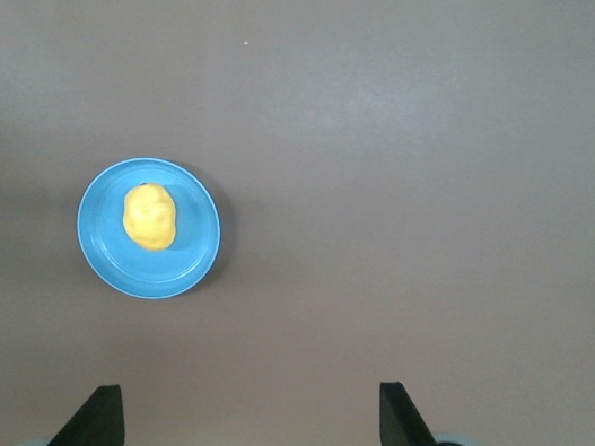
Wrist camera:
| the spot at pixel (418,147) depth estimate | 597 mm |
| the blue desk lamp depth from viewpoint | Not found |
